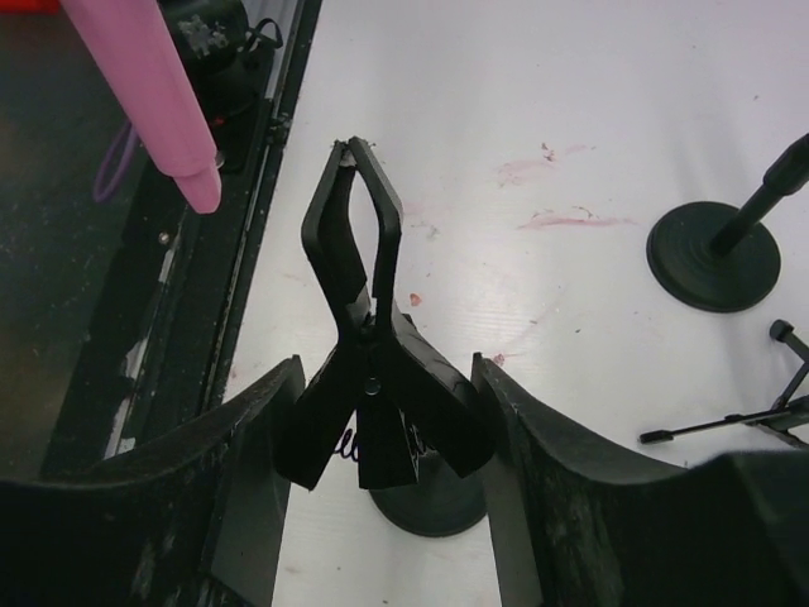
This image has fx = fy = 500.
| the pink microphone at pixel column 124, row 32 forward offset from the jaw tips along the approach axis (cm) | 12.5 |
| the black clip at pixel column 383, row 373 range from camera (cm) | 12.5 |
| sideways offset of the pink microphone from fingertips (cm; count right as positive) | -10.4 |
